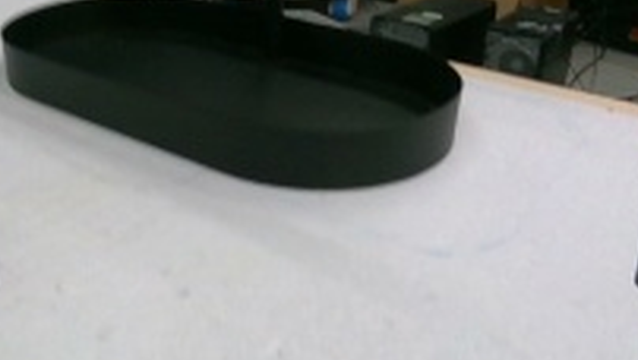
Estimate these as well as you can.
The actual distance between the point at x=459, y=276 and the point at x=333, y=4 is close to 295.3 cm.
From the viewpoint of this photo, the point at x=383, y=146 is 31.1 cm away.
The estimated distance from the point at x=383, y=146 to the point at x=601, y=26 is 278.3 cm.
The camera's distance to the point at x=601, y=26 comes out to 280.9 cm.
